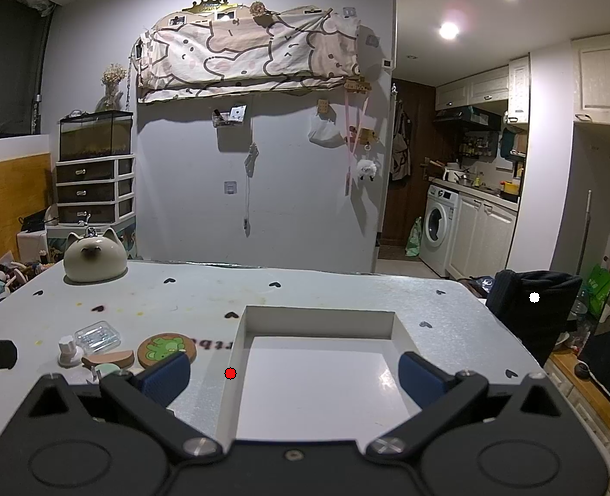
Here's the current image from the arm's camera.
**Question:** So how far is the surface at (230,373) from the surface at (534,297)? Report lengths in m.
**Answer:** 0.756

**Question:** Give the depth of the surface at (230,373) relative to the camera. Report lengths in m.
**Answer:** 0.398

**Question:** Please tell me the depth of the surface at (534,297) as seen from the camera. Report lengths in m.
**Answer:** 0.678

